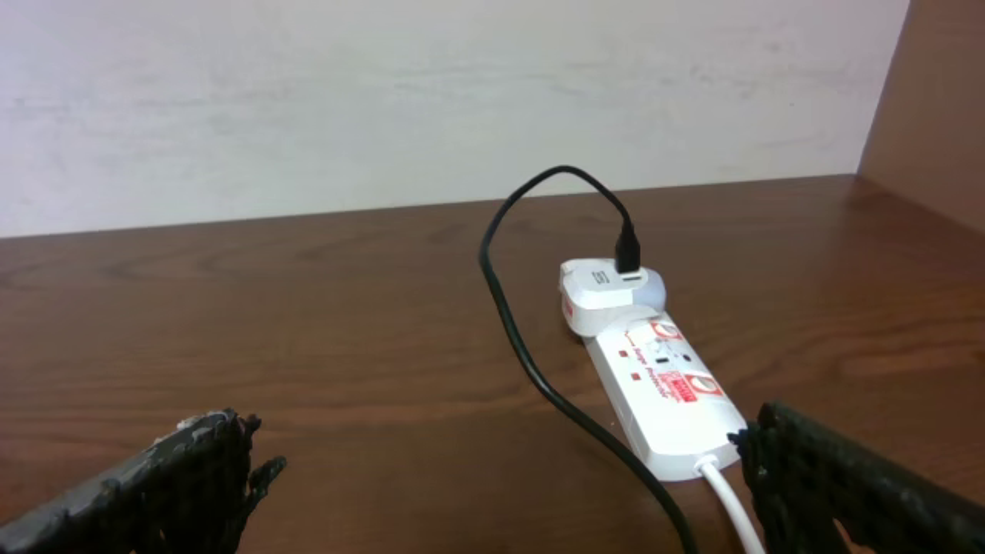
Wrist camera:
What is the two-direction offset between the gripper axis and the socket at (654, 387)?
9.8 cm right and 11.2 cm down
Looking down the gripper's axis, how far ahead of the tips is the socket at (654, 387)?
approx. 17.0 cm
